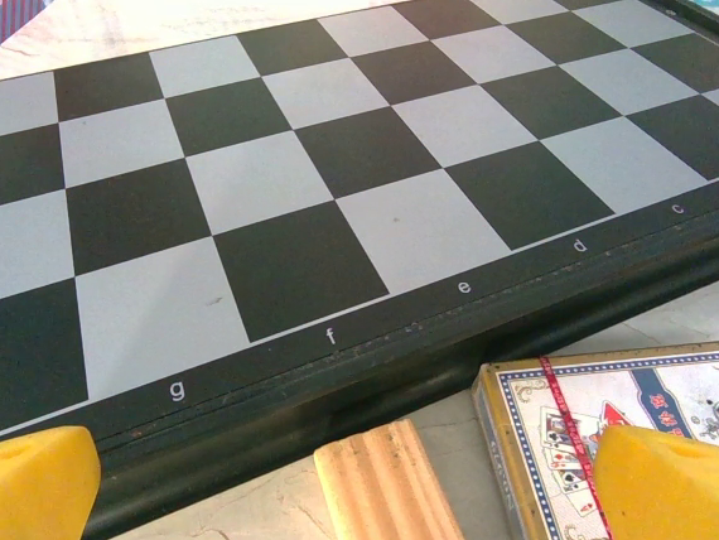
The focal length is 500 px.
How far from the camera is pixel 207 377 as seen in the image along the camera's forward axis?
0.118 meters

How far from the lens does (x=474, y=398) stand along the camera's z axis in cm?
15.2

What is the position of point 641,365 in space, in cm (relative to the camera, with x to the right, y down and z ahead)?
(8.4, 2.8, 14.9)

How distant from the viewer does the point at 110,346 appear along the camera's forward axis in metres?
0.122

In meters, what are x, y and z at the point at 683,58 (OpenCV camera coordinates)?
(0.141, -0.092, 0.220)

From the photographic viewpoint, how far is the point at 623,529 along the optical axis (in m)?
0.087

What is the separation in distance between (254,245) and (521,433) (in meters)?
0.091

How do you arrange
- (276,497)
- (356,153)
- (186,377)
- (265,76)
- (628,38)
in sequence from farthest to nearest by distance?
(628,38) → (265,76) → (356,153) → (276,497) → (186,377)

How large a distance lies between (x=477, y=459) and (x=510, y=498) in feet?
0.050

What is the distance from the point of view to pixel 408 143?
17.7 cm

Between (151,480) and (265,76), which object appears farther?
(265,76)

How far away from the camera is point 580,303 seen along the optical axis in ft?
0.517

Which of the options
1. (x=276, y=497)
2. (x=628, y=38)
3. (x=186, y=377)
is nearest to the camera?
(x=186, y=377)

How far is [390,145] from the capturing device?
0.176 m

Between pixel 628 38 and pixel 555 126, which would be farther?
pixel 628 38

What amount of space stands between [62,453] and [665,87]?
0.782 feet

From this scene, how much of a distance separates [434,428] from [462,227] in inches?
2.40

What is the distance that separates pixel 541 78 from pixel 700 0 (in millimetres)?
274

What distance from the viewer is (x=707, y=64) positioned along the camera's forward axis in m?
0.217

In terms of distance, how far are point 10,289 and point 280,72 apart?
130mm

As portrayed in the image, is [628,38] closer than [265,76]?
No

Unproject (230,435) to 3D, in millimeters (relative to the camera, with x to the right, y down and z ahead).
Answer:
(-31, 40, 119)

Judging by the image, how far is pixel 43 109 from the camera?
0.607ft
